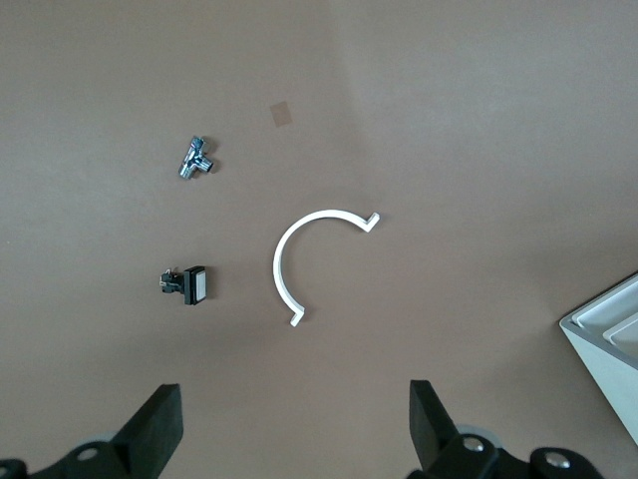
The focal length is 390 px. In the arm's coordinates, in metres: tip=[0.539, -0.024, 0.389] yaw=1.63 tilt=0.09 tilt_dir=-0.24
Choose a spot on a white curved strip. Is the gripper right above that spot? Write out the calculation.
White curved strip: at (283, 245)
Going straight down, the gripper lands at: (322, 238)
Offset right in the picture ≈ -0.053 m
Offset up in the picture ≈ -0.007 m
Picture right, in the arm's axes = (cos(yaw), sin(yaw)) = (cos(1.63), sin(1.63)) = (-0.059, 0.998)
Picture up, in the arm's axes = (-sin(yaw), cos(yaw)) = (-0.998, -0.059)
Move = offset right · picture right + offset up · picture up = -0.053 · (-0.059, 0.998) + (-0.007) · (-0.998, -0.059) = (0.010, -0.052) m
Goal = tip + move = (0.539, -0.024) + (0.010, -0.052) = (0.549, -0.076) m
Distance to move = √(0.010² + (-0.052)²) = 0.053 m
Lined up (within 0.02 m)? 0.053 ≥ 0.02, so no
